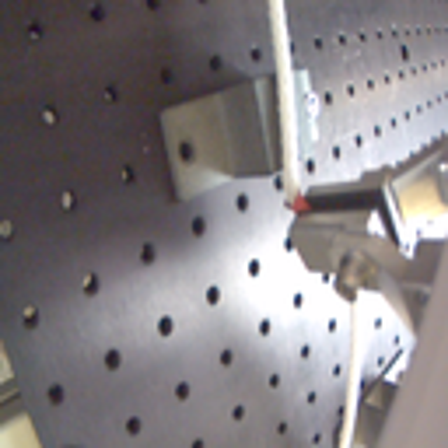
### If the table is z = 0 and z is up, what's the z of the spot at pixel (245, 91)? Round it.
2 cm

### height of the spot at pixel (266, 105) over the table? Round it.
3 cm

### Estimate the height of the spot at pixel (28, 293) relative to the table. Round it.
0 cm

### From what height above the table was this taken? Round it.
14 cm

